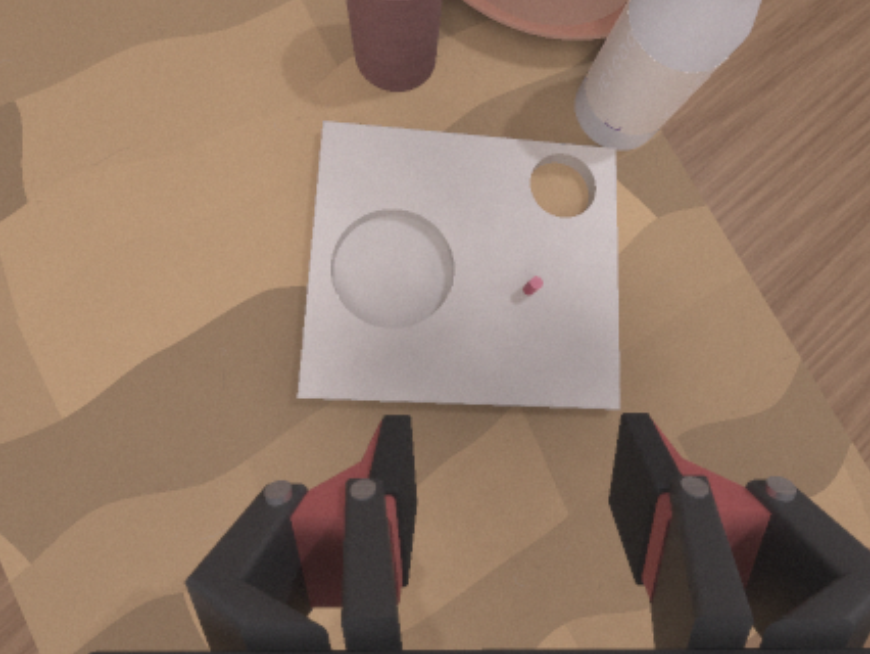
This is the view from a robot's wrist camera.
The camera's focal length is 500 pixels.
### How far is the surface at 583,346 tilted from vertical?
90 deg.

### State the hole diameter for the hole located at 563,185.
3.1 cm.

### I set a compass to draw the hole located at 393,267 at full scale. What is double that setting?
5.2 cm.

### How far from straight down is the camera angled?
8 deg.

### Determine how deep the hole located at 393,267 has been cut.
0.8 cm.

